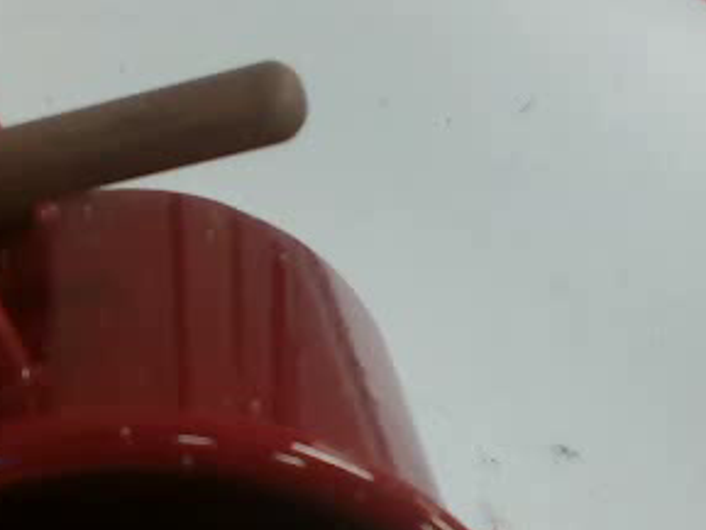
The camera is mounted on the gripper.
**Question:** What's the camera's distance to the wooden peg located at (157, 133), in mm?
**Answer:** Maybe 161 mm.

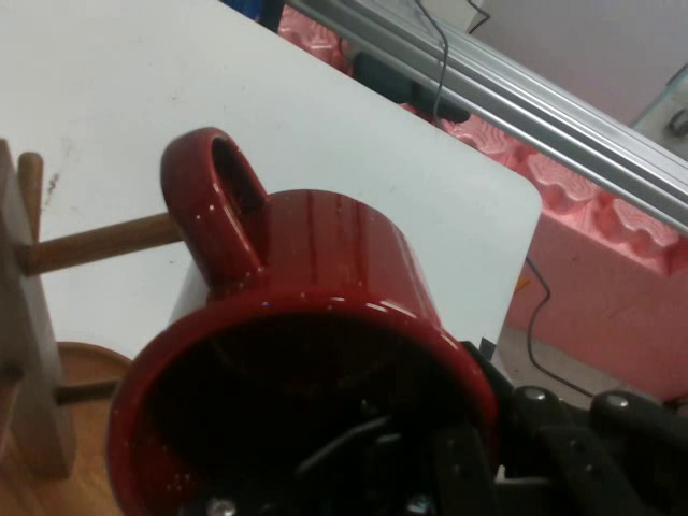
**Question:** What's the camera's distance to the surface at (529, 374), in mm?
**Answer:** Maybe 1265 mm.

